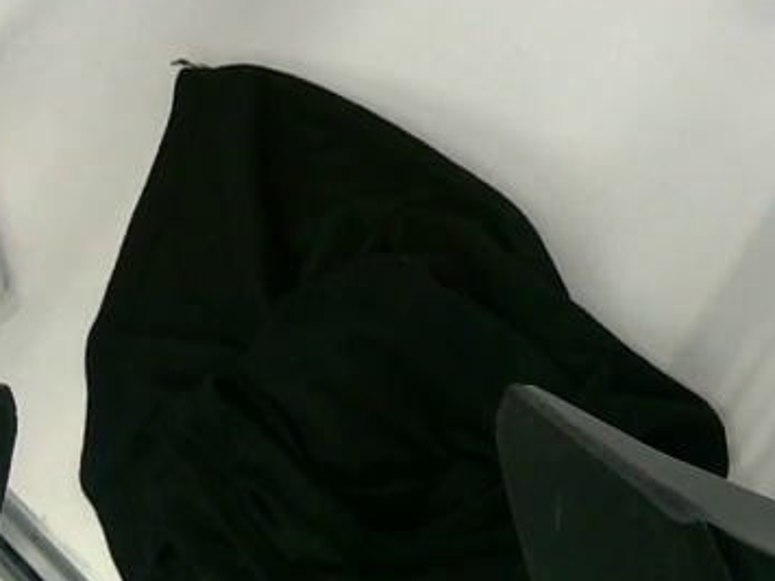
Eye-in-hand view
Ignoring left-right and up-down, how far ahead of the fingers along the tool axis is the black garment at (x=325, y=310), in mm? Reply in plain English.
Measured along the approach axis, the fingertips are short of the black garment by 152 mm.
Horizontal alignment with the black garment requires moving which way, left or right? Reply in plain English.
To reach the black garment, the hand has to go right.
